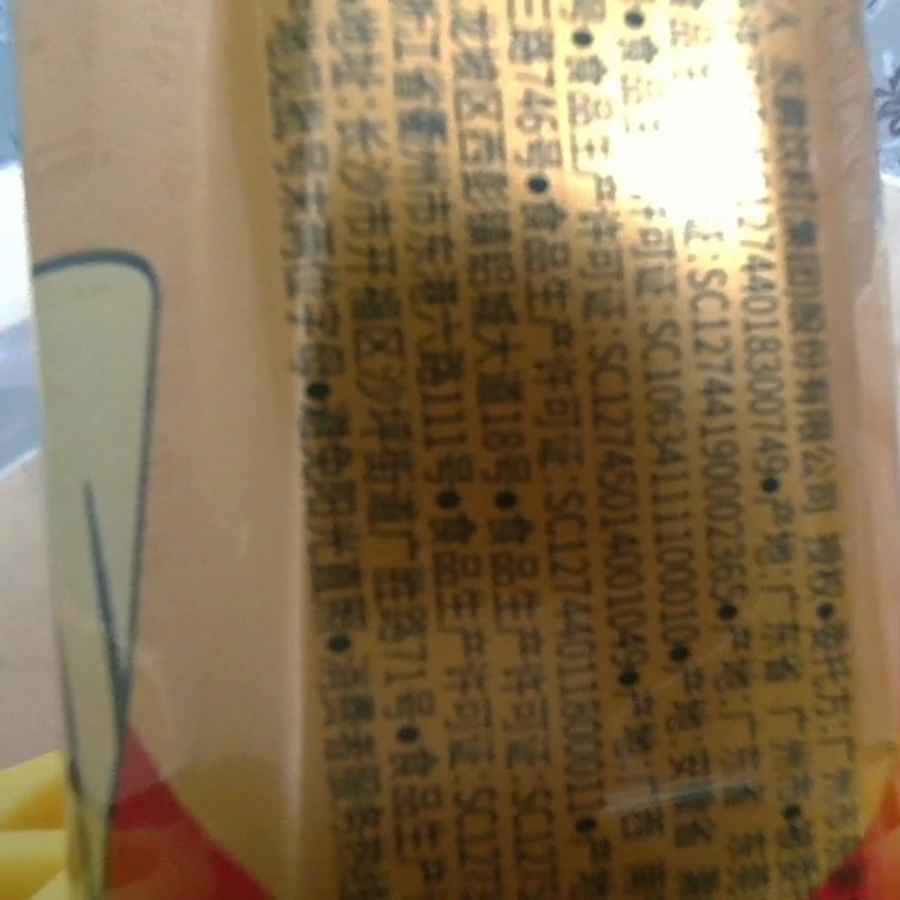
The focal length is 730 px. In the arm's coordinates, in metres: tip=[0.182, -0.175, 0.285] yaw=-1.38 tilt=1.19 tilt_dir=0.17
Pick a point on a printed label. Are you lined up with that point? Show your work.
Printed label: pixel (555, 469)
Spot straight below the gripper: (547, 728)
Offset right in the image ~ -0.002 m
Offset up in the image ~ -0.001 m
Image right, in the arm's axes = (cos(yaw), sin(yaw)) = (cos(-1.38), sin(-1.38)) = (0.190, -0.982)
Image up, in the arm's axes = (-sin(yaw), cos(yaw)) = (0.982, 0.190)
Move = offset right * image right + offset up * image up = -0.002 * (0.190, -0.982) + (-0.001) * (0.982, 0.190) = (-0.001, 0.002) m
Target = tip + move = (0.182, -0.175) + (-0.001, 0.002) = (0.181, -0.173) m
Distance to move = sqrt((-0.001)**2 + 0.002**2) = 0.002 m
Lined up (within 0.02 m)? 0.002 < 0.02, so yes
